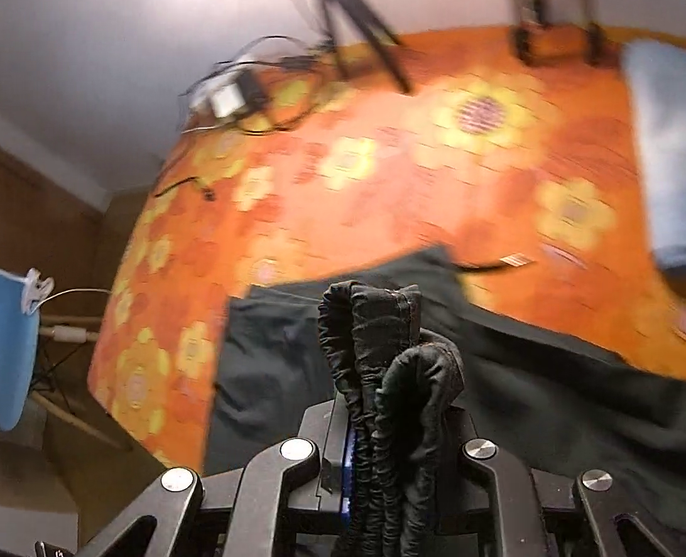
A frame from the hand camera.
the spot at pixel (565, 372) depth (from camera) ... 22.9 cm
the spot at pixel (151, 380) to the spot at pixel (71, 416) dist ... 74.3 cm
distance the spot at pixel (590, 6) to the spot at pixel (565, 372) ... 43.6 cm
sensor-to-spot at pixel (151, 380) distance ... 48.2 cm
